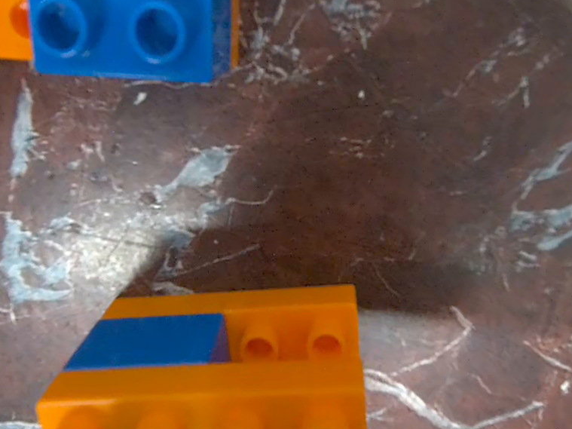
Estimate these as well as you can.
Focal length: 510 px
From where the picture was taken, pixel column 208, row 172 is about 12 centimetres away.
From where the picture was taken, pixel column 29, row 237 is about 13 centimetres away.
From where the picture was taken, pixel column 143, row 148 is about 12 centimetres away.
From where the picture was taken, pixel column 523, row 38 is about 11 centimetres away.
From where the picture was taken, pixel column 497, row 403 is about 14 centimetres away.
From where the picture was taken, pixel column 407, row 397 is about 14 centimetres away.
